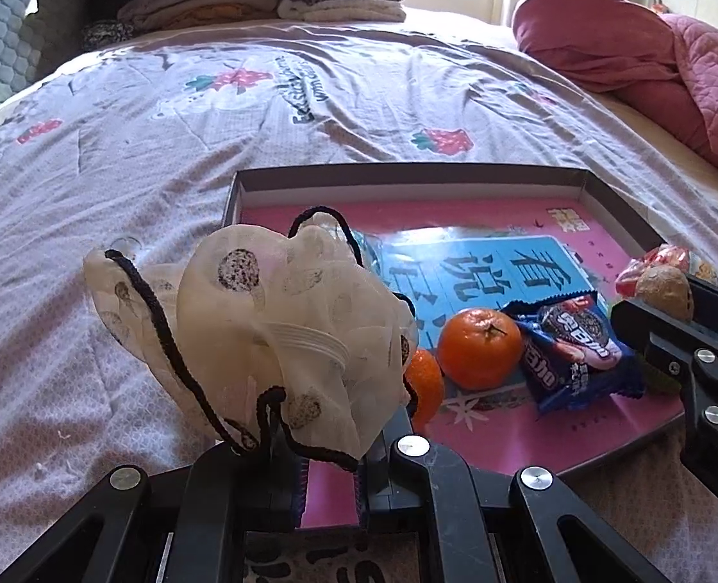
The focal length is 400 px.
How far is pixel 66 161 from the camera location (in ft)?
0.988

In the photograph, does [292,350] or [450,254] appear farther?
[450,254]

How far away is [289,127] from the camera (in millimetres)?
364

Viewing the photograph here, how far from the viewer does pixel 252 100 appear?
407 millimetres

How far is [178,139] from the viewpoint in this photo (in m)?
0.334

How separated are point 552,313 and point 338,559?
147mm

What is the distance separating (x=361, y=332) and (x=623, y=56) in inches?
35.44

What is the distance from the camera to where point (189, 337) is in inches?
2.62

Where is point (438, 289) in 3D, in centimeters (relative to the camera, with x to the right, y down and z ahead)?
(4.6, -0.1, 22.6)

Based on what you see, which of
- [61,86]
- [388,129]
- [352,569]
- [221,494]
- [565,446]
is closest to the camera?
[221,494]

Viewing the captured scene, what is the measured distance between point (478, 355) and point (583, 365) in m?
0.049

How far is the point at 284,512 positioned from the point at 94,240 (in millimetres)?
240

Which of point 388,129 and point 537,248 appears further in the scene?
point 388,129

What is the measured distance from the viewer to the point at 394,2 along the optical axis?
3.193ft

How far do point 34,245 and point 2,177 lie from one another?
0.169 meters

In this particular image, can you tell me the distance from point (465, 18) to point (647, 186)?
1.276 metres

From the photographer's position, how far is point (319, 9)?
89.5 centimetres

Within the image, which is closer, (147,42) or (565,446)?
(565,446)

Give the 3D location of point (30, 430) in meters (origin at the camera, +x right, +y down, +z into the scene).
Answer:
(-0.155, 0.071, 0.132)

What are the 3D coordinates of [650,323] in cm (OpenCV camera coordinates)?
(11.4, 1.4, 12.4)

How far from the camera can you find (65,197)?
26.1 cm

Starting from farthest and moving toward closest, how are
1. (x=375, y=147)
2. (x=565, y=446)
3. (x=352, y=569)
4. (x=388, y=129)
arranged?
(x=388, y=129)
(x=375, y=147)
(x=565, y=446)
(x=352, y=569)

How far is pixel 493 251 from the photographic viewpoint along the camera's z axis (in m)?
0.256
